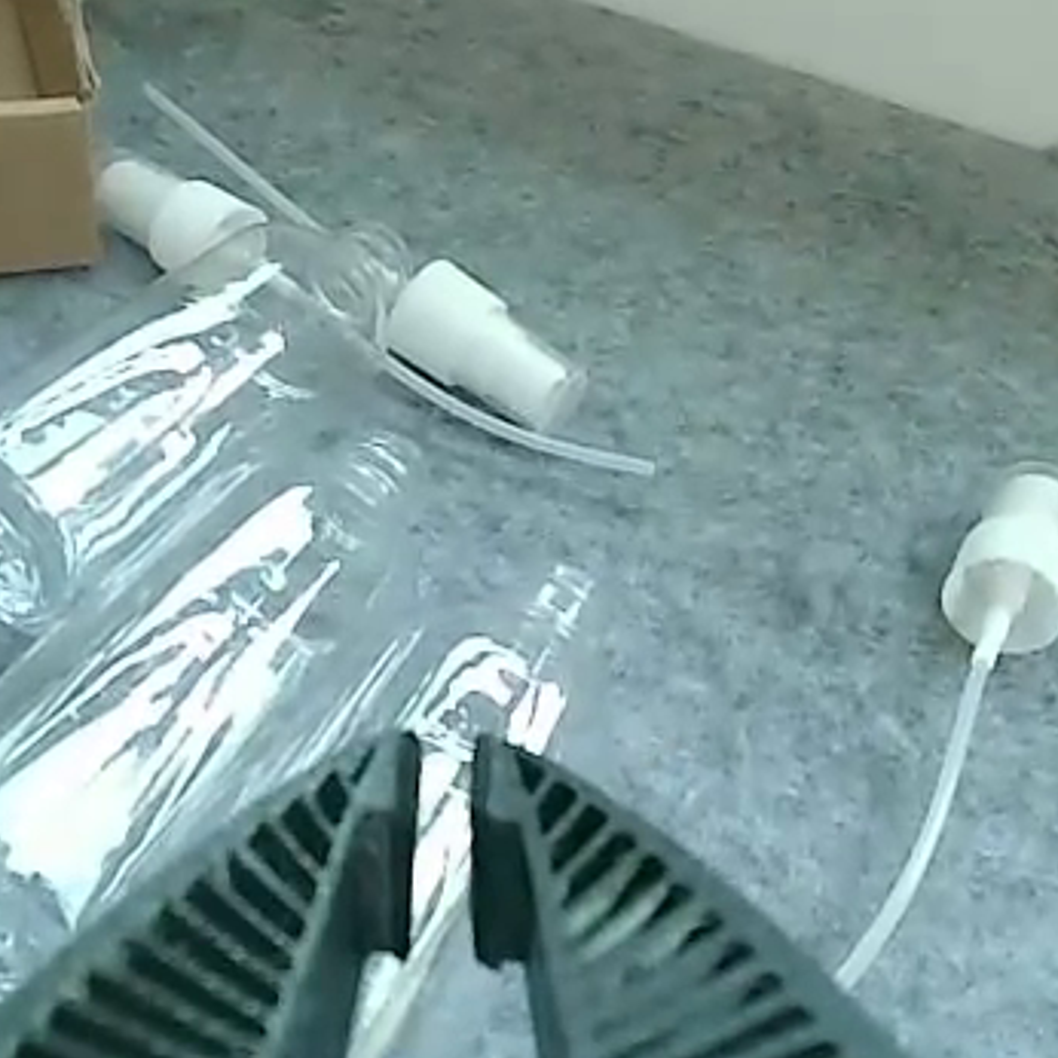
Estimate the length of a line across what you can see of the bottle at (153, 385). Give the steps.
Actual span ≈ 3.4 cm
Opposite edges: (110, 319), (212, 475)
Apparent span = sqrt((212 - 110)^2 + (475 - 319)^2) = 186 px
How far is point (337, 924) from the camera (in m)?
0.108
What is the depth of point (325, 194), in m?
0.344
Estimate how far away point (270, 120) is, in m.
0.364
